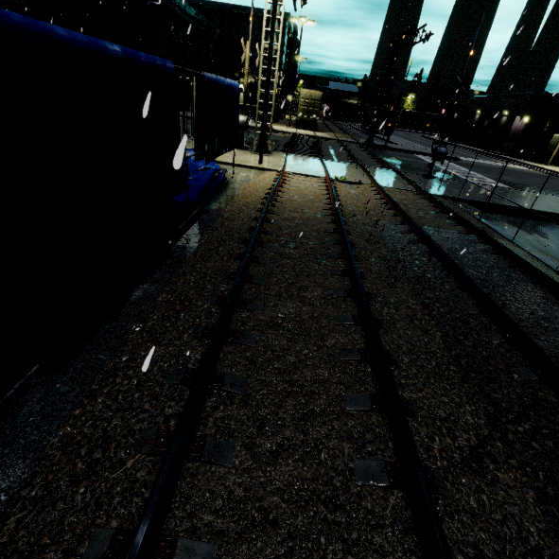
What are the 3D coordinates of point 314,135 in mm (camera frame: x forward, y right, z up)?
(31888, 3645, 15010)

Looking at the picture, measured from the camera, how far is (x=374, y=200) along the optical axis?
11.7 metres

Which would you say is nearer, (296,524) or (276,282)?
(296,524)

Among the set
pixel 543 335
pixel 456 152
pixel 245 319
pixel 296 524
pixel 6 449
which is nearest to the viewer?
pixel 296 524

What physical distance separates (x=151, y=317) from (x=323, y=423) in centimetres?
273

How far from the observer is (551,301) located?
609cm

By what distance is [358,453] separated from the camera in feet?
9.33

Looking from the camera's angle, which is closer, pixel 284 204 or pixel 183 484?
pixel 183 484

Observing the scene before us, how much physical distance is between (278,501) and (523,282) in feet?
23.5

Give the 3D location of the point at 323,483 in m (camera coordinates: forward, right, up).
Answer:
(2.58, 0.38, -1.76)

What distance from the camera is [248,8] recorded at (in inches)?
2102

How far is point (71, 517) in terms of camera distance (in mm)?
2177

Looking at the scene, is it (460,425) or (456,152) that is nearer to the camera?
(460,425)

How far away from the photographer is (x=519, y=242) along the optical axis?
32.1ft

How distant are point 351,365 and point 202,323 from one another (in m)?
2.04

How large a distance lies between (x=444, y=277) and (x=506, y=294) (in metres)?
1.20

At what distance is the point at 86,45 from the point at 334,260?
4952mm

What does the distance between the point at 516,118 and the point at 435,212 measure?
5030 centimetres

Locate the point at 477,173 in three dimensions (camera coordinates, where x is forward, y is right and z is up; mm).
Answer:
(24776, 16084, 8615)

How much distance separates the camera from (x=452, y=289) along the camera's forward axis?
5993 mm

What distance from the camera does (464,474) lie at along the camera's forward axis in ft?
9.25

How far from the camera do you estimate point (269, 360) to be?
3721mm

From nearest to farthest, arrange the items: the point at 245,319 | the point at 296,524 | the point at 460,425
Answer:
the point at 296,524 → the point at 460,425 → the point at 245,319
